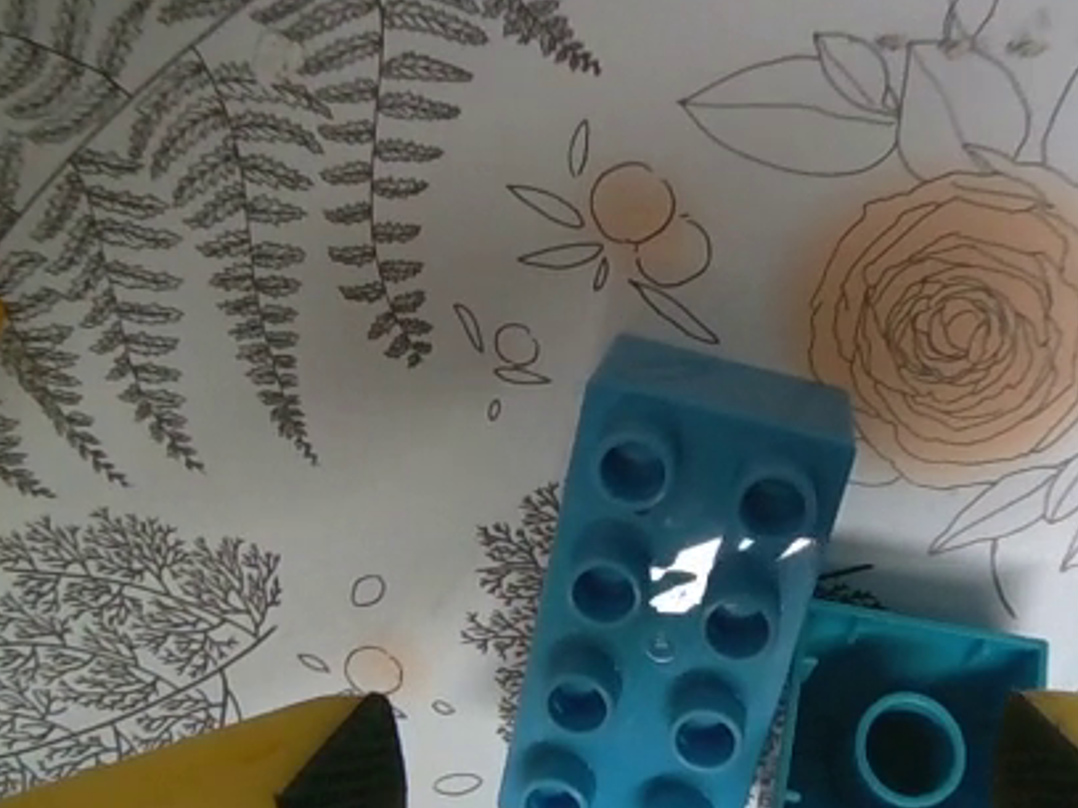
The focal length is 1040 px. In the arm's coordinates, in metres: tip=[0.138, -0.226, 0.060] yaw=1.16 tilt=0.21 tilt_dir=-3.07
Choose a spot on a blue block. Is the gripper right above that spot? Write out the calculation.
Blue block: at (708, 470)
Going straight down, the gripper lands at: (715, 593)
Offset right in the picture ≈ -0.001 m
Offset up in the picture ≈ 0.015 m
Picture right, in the arm's axes = (cos(yaw), sin(yaw)) = (cos(1.16), sin(1.16)) = (0.399, 0.917)
Picture up, in the arm's axes = (-sin(yaw), cos(yaw)) = (-0.917, 0.399)
Move = offset right * picture right + offset up * picture up = -0.001 * (0.399, 0.917) + 0.015 * (-0.917, 0.399) = (-0.014, 0.005) m
Goal = tip + move = (0.138, -0.226) + (-0.014, 0.005) = (0.124, -0.221) m
Length of the move = sqrt((-0.014)^2 + 0.005^2) = 0.015 m
Lined up (within 0.02 m)? 0.015 < 0.02, so yes
